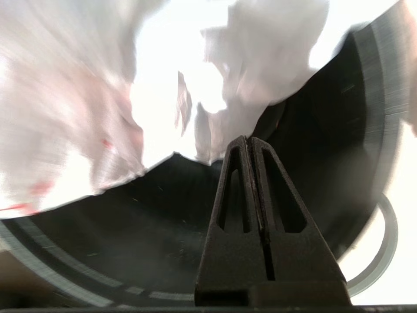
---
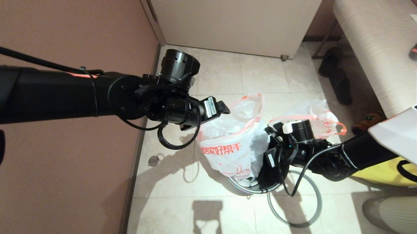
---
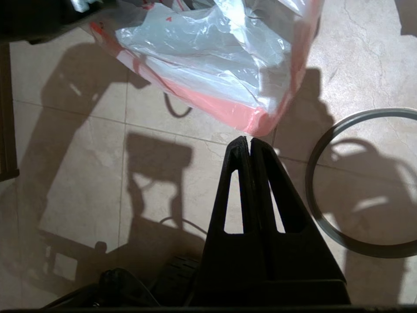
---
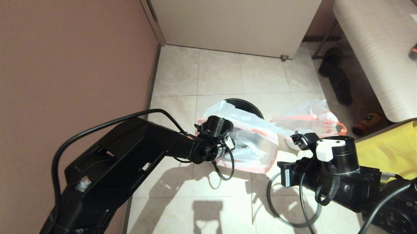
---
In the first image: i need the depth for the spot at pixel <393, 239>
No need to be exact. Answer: Its depth is about 41 cm.
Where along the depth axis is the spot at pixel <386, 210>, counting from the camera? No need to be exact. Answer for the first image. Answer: Around 40 cm.
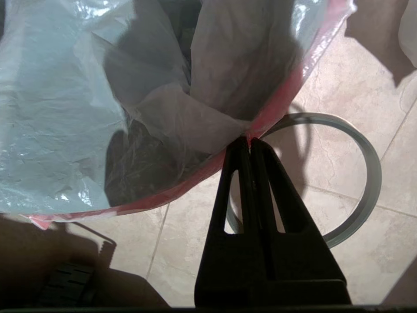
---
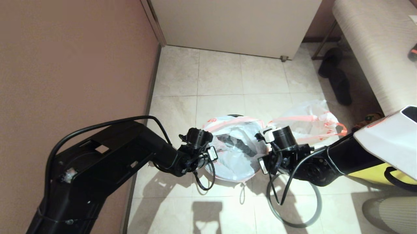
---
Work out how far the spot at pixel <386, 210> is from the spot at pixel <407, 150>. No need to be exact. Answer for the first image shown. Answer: About 9 cm apart.
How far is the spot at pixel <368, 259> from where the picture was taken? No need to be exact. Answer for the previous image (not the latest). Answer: Maybe 51 cm.
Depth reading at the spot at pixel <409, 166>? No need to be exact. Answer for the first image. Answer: It's roughly 38 cm from the lens.
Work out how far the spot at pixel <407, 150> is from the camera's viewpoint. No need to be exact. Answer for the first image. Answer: 38 cm, roughly.
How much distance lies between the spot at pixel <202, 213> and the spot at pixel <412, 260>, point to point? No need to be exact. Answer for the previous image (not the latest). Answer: approx 42 cm
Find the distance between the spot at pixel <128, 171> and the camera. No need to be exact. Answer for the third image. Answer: Looks like 62 cm.
